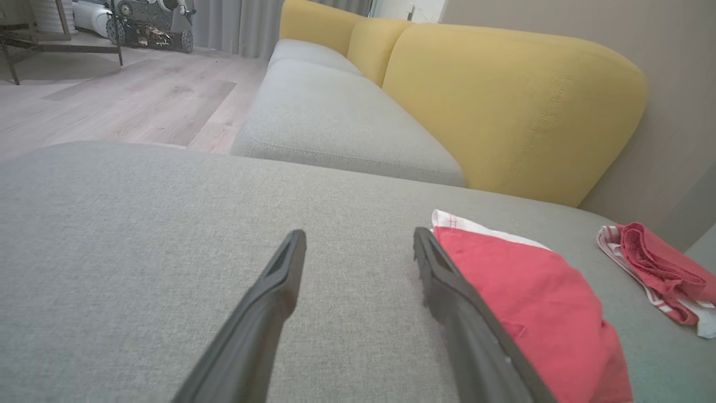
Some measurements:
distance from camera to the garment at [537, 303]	20 centimetres
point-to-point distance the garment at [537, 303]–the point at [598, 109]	59 centimetres
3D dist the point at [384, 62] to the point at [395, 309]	162 centimetres
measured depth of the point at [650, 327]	29 centimetres
